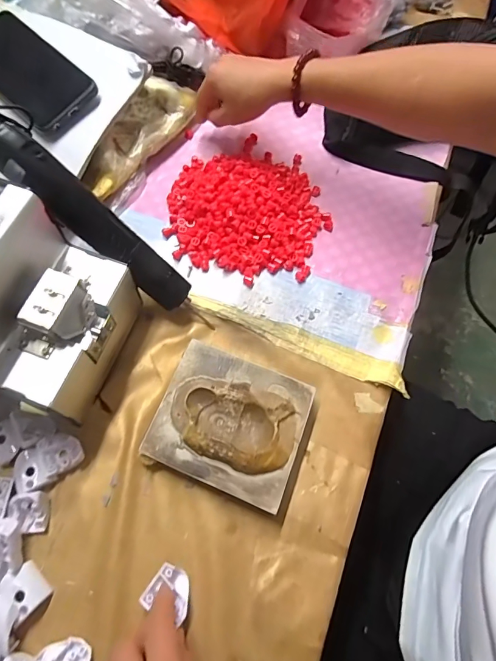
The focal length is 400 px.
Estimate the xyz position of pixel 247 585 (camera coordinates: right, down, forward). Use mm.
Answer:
(-2, 189, 315)

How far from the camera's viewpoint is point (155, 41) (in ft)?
1.493

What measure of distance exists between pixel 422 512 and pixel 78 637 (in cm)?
31.4

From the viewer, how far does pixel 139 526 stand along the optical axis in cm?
32.1

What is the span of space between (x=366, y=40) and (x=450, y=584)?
22.97 inches

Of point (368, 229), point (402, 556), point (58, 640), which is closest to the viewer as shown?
point (58, 640)

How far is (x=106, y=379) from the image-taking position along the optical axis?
1.174ft

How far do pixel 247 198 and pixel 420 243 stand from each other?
19.1 cm

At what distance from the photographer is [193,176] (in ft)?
1.450

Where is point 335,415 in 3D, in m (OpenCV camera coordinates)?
(0.075, 0.072, 0.365)

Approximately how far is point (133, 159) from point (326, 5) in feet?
1.275

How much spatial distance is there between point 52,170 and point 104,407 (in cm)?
20.6

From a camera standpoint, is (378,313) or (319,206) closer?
(378,313)

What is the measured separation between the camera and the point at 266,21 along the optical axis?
0.472 metres

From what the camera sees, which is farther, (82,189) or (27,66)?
(27,66)

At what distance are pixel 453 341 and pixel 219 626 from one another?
1.136m

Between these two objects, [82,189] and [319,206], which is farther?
[319,206]

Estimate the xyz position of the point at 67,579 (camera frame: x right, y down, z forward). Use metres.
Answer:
(-0.137, 0.185, 0.307)

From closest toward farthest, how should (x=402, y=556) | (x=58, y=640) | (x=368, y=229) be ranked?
(x=58, y=640) → (x=402, y=556) → (x=368, y=229)

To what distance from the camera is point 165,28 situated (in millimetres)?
445

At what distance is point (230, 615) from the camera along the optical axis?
30.6 centimetres

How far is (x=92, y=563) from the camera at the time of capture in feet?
1.024

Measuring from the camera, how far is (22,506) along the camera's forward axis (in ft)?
1.009
